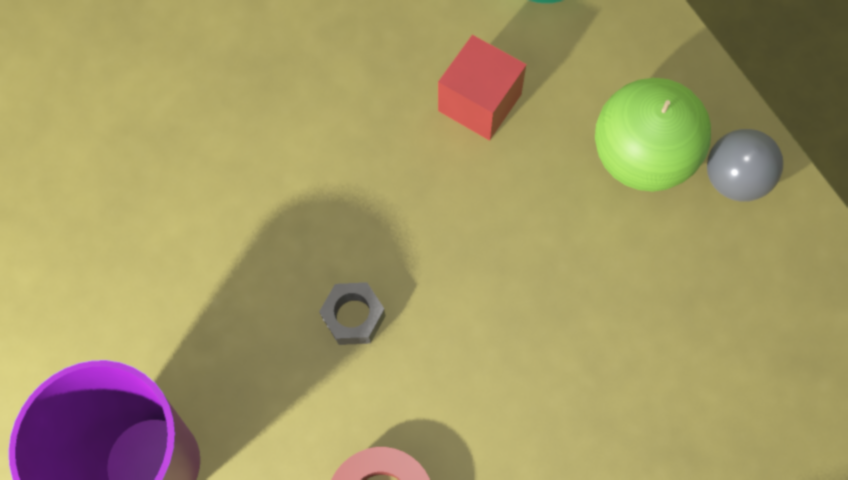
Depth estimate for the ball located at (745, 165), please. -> 21.2 in.
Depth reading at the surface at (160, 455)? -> 20.8 in.
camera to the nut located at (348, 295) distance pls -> 21.5 in.
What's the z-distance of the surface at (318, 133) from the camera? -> 23.4 in.
